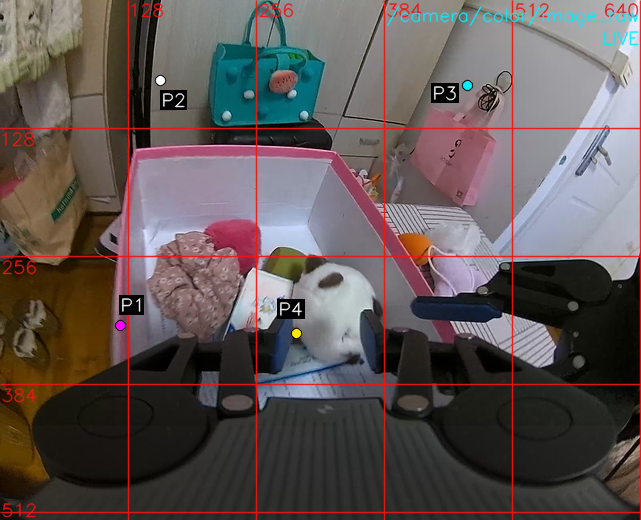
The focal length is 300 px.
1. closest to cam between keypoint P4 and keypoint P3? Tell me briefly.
Looks like keypoint P4.
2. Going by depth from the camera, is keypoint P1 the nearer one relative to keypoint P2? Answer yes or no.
yes
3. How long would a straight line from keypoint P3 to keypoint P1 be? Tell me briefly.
1.227 m or so.
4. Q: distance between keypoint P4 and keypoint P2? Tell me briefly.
approx 0.848 m
